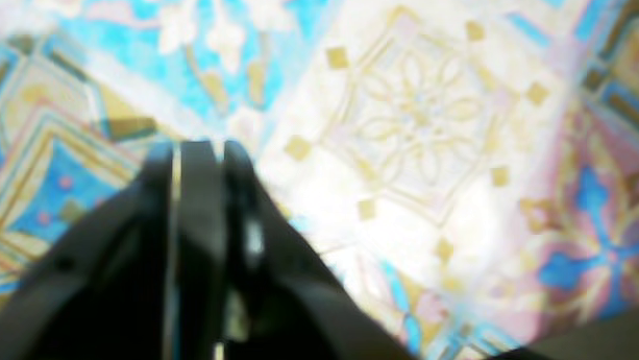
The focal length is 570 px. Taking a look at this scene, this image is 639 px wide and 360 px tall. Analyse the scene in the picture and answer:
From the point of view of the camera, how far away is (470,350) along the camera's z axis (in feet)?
0.701

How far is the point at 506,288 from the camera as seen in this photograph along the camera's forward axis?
8.67 inches

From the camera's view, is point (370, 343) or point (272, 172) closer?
point (370, 343)

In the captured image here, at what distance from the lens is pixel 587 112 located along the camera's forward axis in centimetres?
23.4

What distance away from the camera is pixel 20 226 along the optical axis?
158 mm

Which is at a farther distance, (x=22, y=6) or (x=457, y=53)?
(x=457, y=53)

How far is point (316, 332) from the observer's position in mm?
76

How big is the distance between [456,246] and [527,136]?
0.159ft

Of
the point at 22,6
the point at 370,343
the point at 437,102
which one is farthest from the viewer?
the point at 437,102

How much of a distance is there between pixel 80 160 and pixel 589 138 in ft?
0.602

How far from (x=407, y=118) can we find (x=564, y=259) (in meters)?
0.081

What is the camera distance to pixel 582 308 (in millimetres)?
232

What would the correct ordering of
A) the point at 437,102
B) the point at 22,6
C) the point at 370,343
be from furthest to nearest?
the point at 437,102
the point at 22,6
the point at 370,343

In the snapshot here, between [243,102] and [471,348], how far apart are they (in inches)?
4.68

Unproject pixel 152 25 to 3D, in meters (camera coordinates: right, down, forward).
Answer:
(-0.052, -0.049, 0.174)

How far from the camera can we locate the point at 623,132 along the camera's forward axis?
9.47 inches

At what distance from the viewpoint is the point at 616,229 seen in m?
0.239

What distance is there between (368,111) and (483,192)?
52 millimetres

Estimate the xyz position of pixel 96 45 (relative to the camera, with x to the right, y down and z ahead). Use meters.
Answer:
(-0.069, -0.042, 0.168)

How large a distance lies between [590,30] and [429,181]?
0.084m

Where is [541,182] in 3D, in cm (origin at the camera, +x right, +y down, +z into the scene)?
(7.8, 0.1, 22.7)

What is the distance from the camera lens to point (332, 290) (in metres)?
0.084

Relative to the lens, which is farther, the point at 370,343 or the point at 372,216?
the point at 372,216
